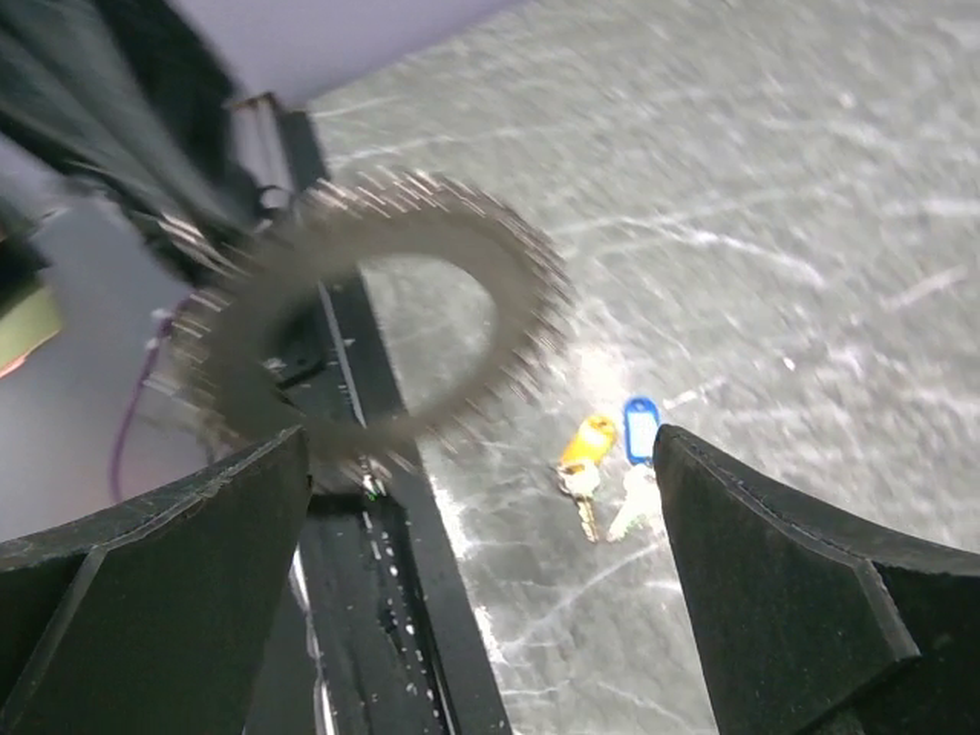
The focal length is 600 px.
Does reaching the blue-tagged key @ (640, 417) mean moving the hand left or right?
Right.

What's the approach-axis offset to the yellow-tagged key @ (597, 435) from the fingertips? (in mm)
Approx. 140 millimeters.

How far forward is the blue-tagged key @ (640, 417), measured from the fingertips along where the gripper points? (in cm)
Approx. 15 centimeters.

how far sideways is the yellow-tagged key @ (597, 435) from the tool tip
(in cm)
7 centimeters right.

